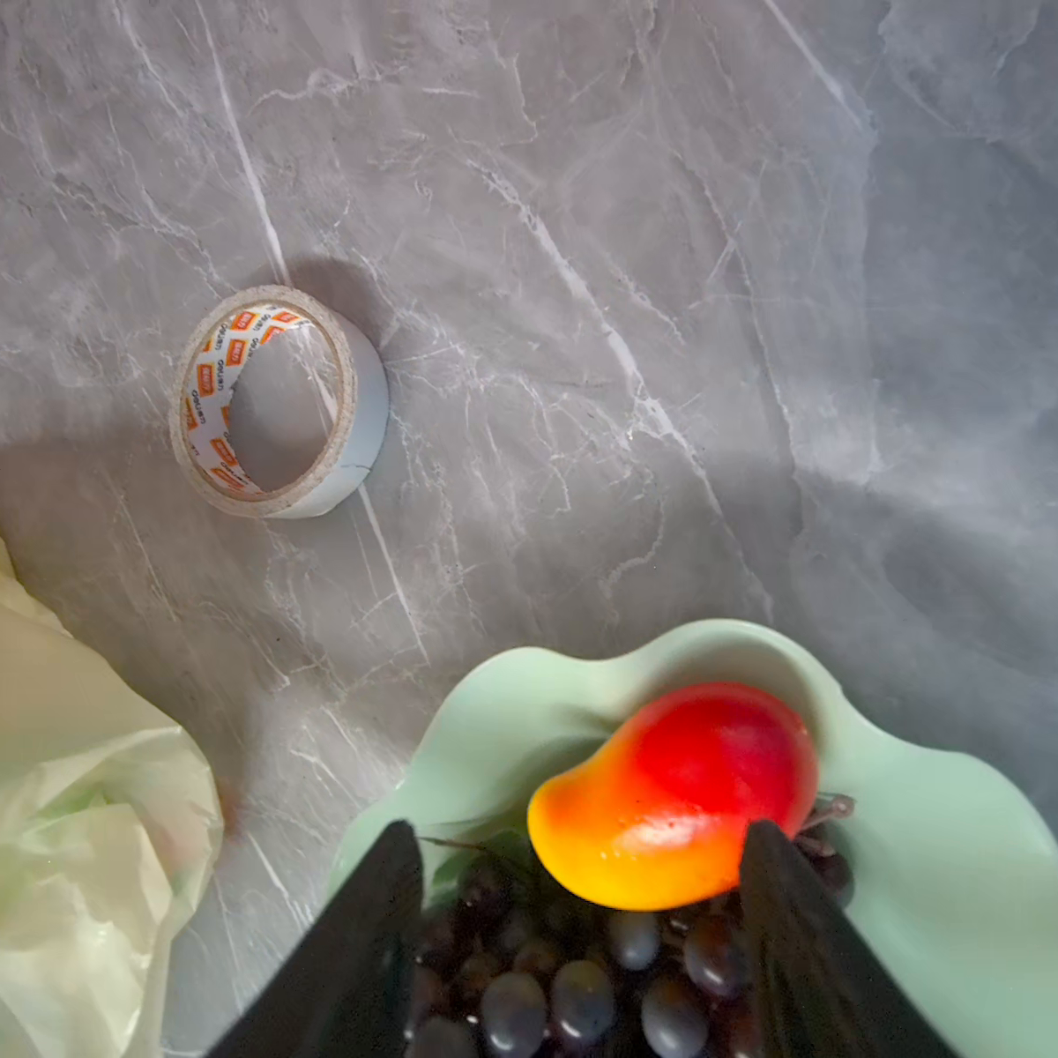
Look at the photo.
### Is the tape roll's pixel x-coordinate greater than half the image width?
no

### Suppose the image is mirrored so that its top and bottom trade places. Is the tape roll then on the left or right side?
left

